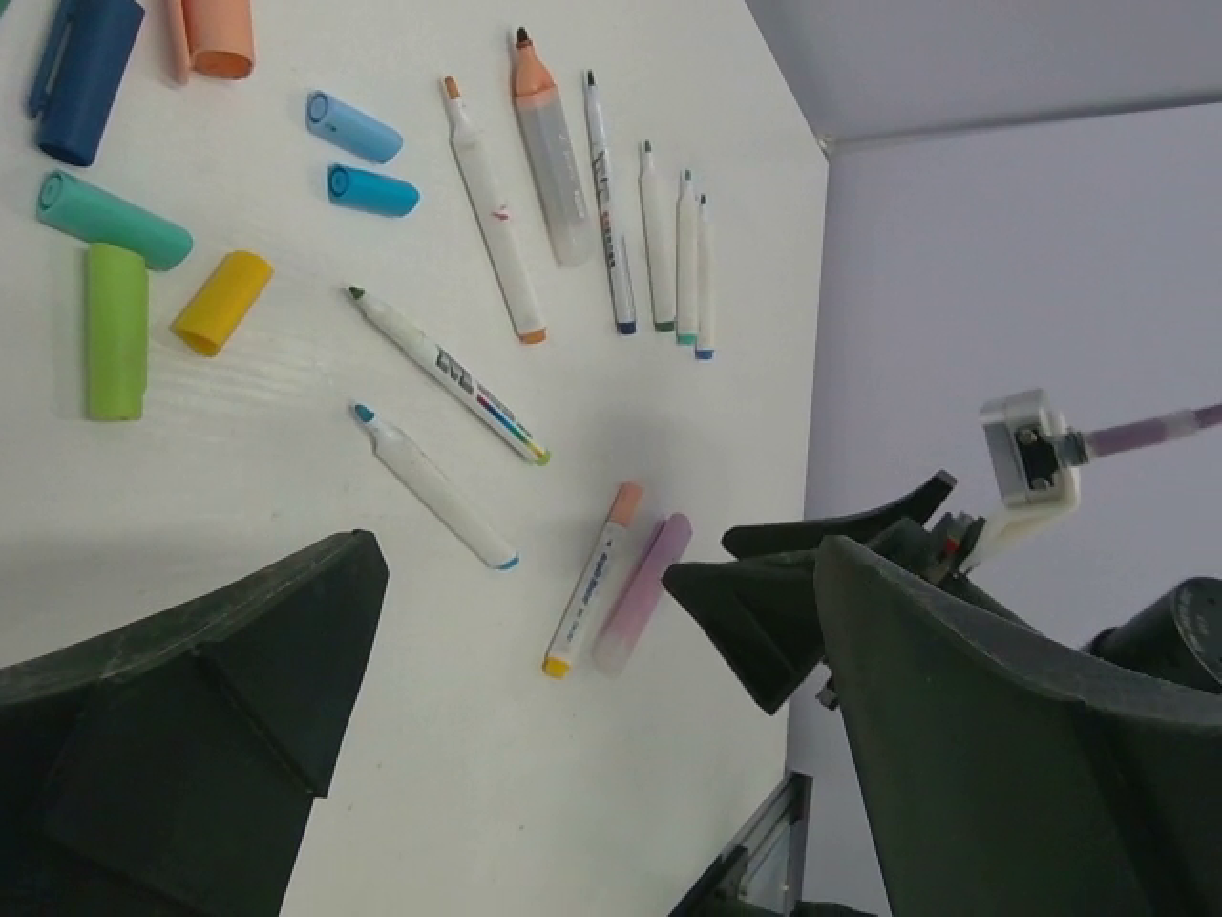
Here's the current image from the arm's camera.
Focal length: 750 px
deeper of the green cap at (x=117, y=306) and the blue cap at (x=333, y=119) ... blue cap
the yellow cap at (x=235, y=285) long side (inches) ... 1.2
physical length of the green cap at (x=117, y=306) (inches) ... 1.6
